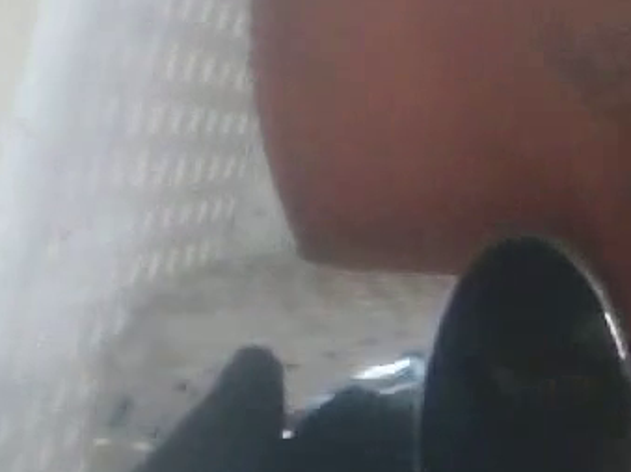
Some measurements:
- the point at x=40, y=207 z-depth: 22.6 cm.
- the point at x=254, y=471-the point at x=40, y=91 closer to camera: The point at x=254, y=471.
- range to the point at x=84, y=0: 21.6 cm.
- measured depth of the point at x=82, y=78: 21.9 cm.
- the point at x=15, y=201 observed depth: 22.7 cm.
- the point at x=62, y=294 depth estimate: 22.8 cm.
